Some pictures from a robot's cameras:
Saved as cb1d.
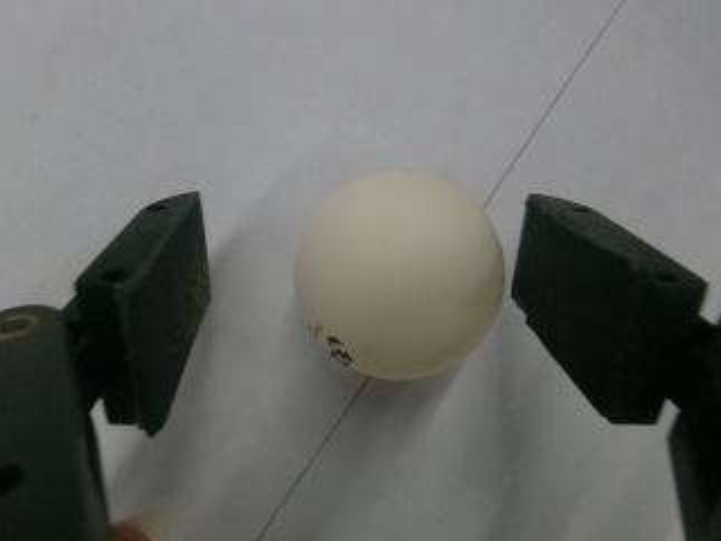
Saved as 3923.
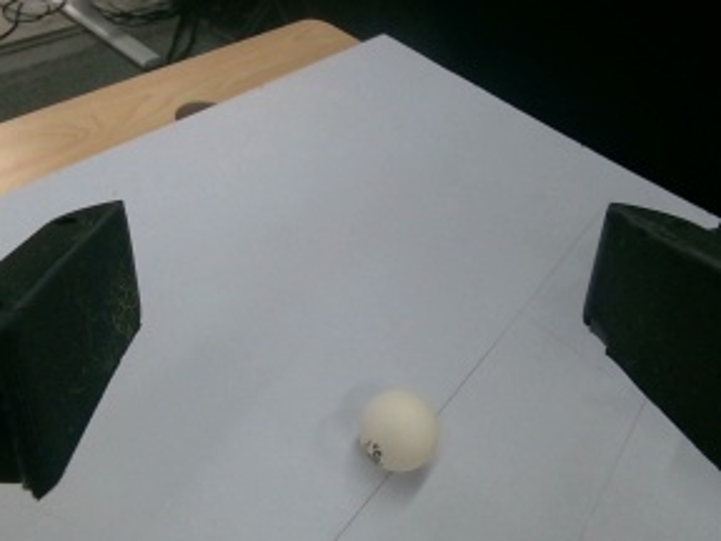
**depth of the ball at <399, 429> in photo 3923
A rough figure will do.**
I'd say 26cm.

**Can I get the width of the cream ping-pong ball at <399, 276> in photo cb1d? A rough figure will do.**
Looks like 4cm.

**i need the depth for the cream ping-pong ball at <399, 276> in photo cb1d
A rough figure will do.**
About 8cm.

